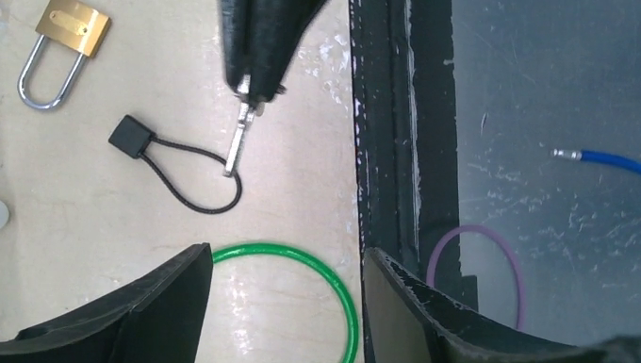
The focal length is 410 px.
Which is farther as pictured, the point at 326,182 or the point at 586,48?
the point at 586,48

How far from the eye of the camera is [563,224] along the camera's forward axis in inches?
18.27

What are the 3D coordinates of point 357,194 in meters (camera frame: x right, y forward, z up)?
(0.040, 0.440, -0.015)

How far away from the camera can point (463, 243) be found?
1.469 feet

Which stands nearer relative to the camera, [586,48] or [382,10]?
[382,10]

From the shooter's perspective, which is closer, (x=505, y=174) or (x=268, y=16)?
(x=268, y=16)

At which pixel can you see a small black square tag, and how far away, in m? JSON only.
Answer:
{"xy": [128, 135], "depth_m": 0.390}

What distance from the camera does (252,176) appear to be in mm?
424

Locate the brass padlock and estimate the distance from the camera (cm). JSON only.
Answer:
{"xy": [62, 50], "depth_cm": 40.0}

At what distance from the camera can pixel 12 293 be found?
15.34 inches

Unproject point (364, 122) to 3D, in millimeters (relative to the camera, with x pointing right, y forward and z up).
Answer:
(47, 439, 64)

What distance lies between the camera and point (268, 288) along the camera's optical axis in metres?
0.425

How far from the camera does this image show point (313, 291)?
1.414 feet

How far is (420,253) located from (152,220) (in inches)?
11.27

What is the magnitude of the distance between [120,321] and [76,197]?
0.384 metres

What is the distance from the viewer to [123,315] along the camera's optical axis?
81 mm

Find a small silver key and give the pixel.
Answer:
(236, 140)

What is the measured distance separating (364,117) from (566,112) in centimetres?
23.3

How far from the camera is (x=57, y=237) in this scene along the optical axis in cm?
39.7

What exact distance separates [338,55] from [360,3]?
6.1 cm
